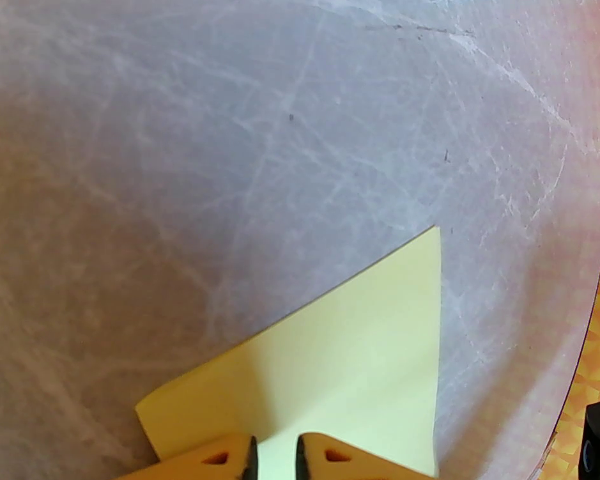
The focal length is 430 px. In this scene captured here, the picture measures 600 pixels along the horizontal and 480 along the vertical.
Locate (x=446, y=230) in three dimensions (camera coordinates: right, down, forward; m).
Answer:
(0.047, -0.003, 0.131)

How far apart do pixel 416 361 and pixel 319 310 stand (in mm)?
56

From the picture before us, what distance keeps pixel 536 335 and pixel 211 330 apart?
0.806 feet

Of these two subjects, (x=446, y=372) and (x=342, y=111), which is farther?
(x=446, y=372)

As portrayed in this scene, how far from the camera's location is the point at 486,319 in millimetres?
171

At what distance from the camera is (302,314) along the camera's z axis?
9.5 cm

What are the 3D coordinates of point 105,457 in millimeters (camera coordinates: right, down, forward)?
(-37, 43, 69)

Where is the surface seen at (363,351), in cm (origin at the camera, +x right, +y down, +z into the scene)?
(1.8, 3.0, 11.3)

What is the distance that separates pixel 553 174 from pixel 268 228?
199mm

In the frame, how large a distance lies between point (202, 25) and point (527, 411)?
0.363 meters

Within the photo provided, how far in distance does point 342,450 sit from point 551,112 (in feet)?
0.686

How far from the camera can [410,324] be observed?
0.417 ft

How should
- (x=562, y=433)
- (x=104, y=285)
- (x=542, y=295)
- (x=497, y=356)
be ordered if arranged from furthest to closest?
1. (x=562, y=433)
2. (x=542, y=295)
3. (x=497, y=356)
4. (x=104, y=285)

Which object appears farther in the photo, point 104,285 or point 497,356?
point 497,356

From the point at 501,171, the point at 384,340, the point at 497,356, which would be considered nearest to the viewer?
the point at 384,340

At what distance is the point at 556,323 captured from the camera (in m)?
0.292

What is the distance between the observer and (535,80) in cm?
17.4

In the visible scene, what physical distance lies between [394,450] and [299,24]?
14.2 centimetres

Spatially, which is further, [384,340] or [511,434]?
[511,434]

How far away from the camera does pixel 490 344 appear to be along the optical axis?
183mm

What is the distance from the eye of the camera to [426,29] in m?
0.108

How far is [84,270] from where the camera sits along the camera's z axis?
61 millimetres

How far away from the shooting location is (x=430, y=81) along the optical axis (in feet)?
0.369
